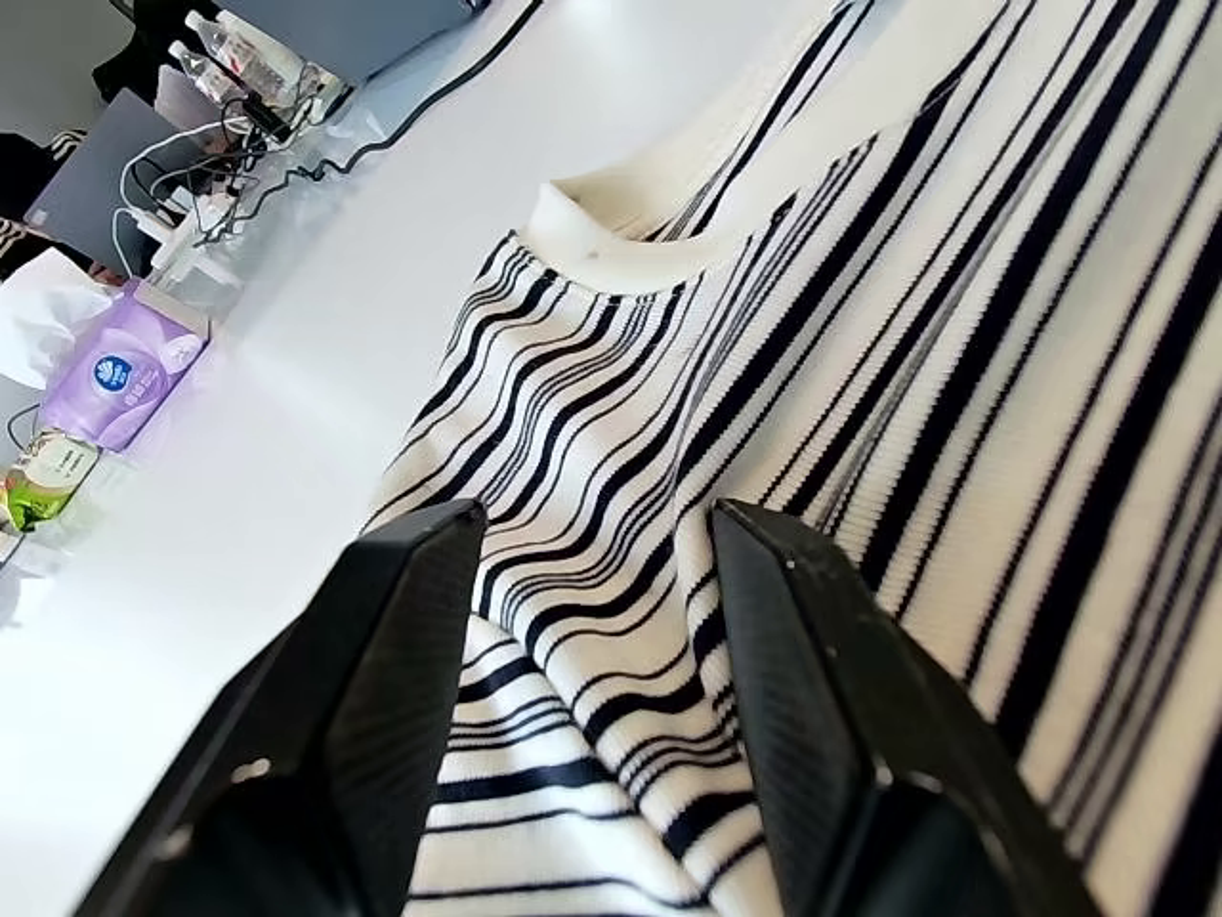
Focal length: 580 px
what is distance between the striped cloth near <951, 363> and the purple tissue box near <125, 367> -> 62.6 cm
Which one is more distant from the lens: the striped cloth near <951, 363> or the purple tissue box? -> the purple tissue box
How far does the purple tissue box extend at its longest? -> 14.6 cm
